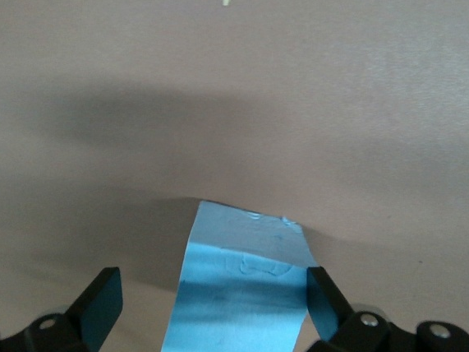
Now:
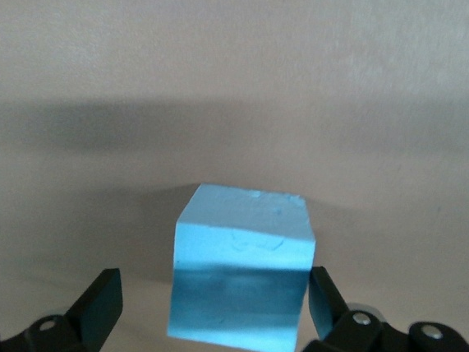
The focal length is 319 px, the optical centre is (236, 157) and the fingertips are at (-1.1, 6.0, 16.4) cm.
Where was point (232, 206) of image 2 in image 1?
[236, 228]
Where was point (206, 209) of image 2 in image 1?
[212, 229]
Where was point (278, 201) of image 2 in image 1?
[277, 226]
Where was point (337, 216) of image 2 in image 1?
[333, 245]
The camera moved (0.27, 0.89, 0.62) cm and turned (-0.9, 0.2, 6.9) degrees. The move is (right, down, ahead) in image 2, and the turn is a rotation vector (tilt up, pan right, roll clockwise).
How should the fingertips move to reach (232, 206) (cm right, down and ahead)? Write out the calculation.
In image 1: (236, 228)
Lens distortion: small
Corrected for the turn = (236, 228) rotated by (0.9, -0.2, -6.9) degrees = (243, 222)
Parallax in y = 222 - 206 = 16 px
Pixels from centre = 222 - 157 = 65 px
Depth = (focal length * move down - pixels from centre * move ahead) / parallax = (319 * 0.89 - 65 * 0.62) / 16 = (283.91 - 40.3) / 16 = 243.61 / 16 = 15.2 cm
Right of the camera = (x - centre x) * depth / focal length = (232 - 236) * 15.2 / 319 = -0.2 cm
Down from the camera = (y - centre y) * depth / focal length = (206 - 157) * 15.2 / 319 = 2.3 cm
Offset = (right, down, depth) - fingertips = (-0.2, 2.3, 15.2) - (-1.1, 6.0, 16.4) = (0.9, -3.7, -1.2) cm
Is that point where the fingertips would close? no
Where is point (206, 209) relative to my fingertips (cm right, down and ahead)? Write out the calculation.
In image 1: (212, 229)
Lens distortion: small
Corrected for the turn = (212, 229) rotated by (0.9, -0.2, -6.9) degrees = (219, 226)
Parallax in y = 226 - 209 = 17 px
Pixels from centre = 226 - 157 = 69 px
Depth = (focal length * move down - pixels from centre * move ahead) / parallax = (319 * 0.89 - 69 * 0.62) / 17 = (283.91 - 42.78) / 17 = 241.13 / 17 = 14.2 cm
Right of the camera = (x - centre x) * depth / focal length = (206 - 236) * 14.2 / 319 = -1.3 cm
Down from the camera = (y - centre y) * depth / focal length = (209 - 157) * 14.2 / 319 = 2.3 cm
Offset = (right, down, depth) - fingertips = (-1.3, 2.3, 14.2) - (-1.1, 6.0, 16.4) = (-0.2, -3.7, -2.2) cm
Is that point where the fingertips would close? no
